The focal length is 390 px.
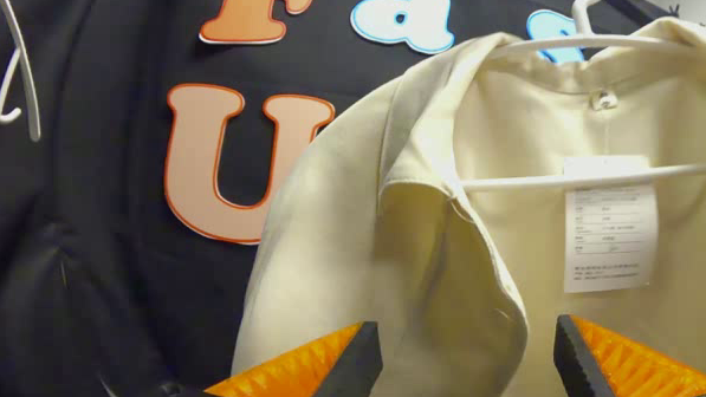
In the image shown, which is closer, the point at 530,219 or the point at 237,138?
the point at 530,219

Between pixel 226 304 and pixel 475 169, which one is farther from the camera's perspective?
pixel 226 304

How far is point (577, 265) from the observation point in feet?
0.588

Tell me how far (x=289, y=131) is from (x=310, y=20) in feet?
0.925

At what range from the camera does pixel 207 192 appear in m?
0.681

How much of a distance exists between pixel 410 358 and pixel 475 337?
4.3cm

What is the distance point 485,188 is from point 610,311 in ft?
0.375

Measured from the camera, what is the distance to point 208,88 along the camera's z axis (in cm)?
69.1

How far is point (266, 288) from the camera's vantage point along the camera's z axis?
217 millimetres

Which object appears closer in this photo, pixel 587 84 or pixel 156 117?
pixel 587 84

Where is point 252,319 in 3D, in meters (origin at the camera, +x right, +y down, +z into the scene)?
(-0.065, 0.082, 0.215)

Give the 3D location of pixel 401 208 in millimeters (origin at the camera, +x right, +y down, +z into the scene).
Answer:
(25, 6, 200)

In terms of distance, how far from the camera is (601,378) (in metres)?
0.085

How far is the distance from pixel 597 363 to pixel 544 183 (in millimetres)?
120

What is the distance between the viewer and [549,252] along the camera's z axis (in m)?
0.192

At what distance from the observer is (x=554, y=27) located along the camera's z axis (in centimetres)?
73.8

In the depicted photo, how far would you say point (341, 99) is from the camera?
726 mm
